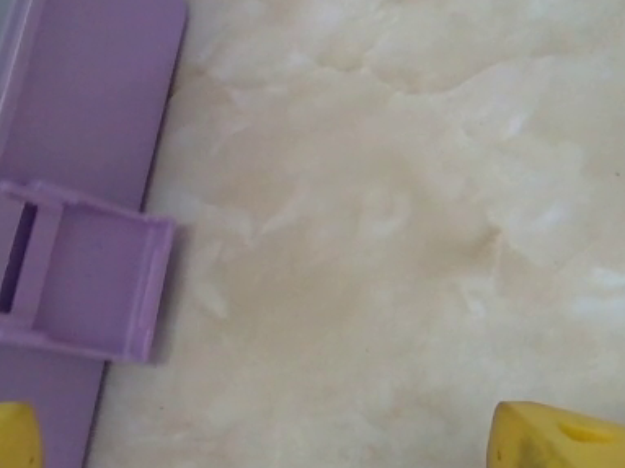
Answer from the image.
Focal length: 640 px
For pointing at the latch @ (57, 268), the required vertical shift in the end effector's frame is down.
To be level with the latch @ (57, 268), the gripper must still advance 9 cm.
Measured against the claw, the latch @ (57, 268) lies left.
